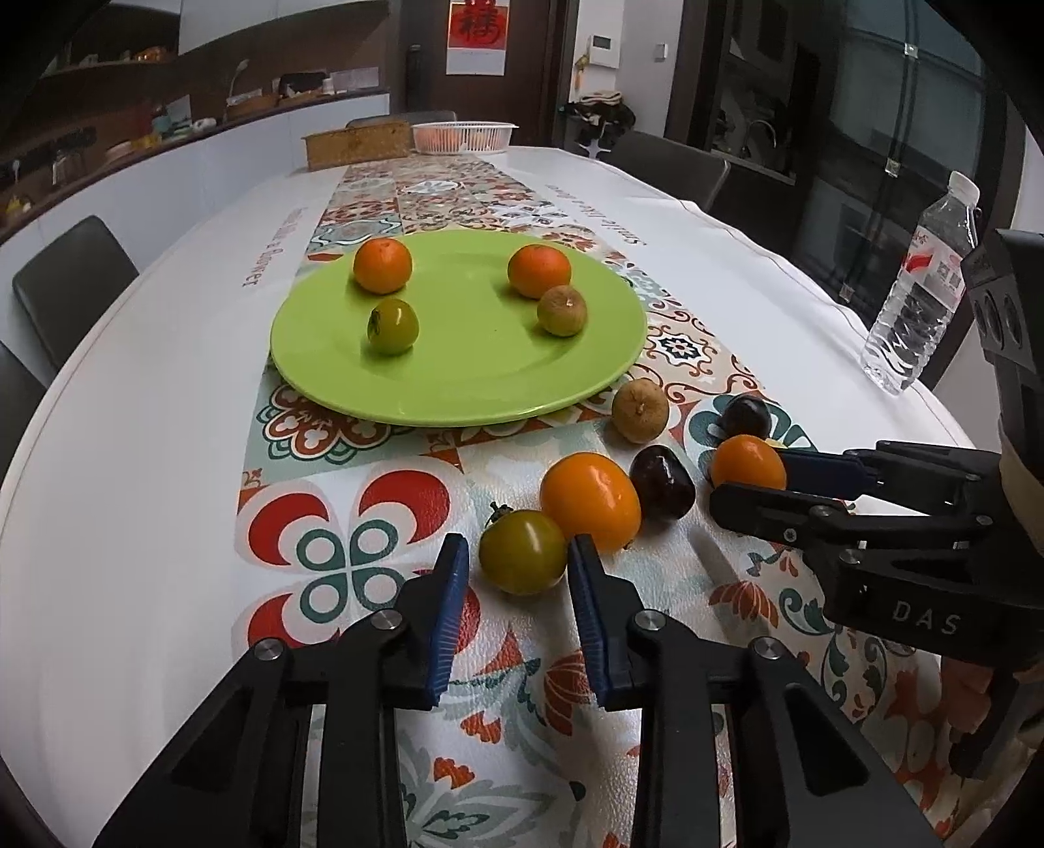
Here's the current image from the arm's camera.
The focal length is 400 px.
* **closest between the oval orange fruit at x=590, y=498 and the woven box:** oval orange fruit
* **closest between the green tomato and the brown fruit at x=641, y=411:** green tomato
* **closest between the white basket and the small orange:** small orange
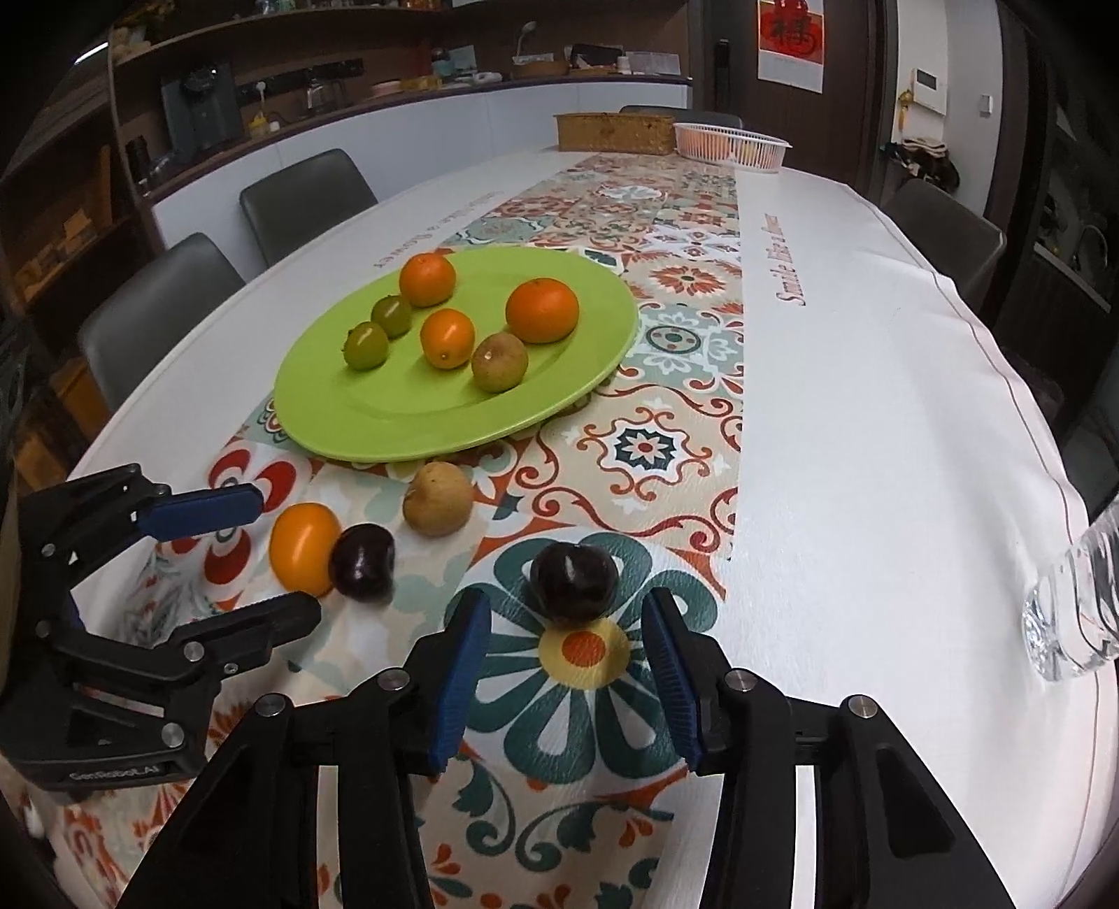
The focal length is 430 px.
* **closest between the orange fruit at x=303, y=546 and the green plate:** orange fruit
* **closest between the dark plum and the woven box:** dark plum
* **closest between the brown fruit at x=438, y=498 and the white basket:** brown fruit
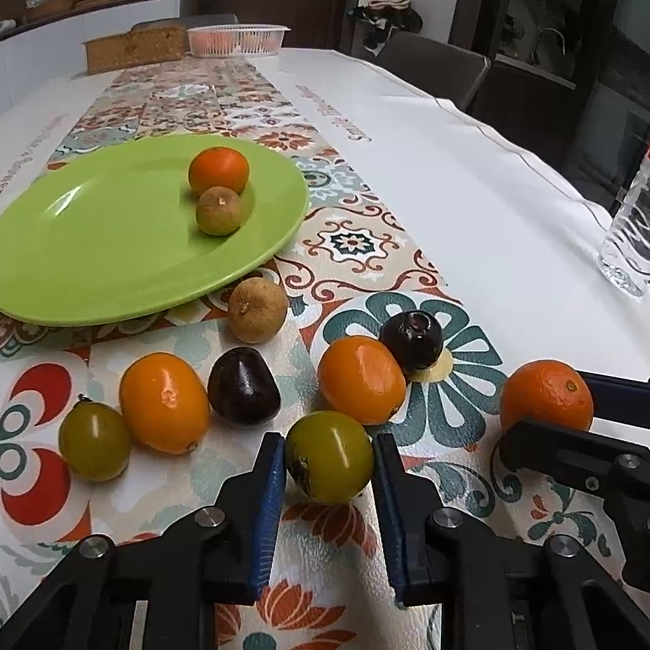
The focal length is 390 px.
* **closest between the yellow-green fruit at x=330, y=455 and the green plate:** yellow-green fruit
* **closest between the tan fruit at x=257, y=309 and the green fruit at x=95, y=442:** green fruit
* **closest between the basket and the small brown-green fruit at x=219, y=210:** small brown-green fruit
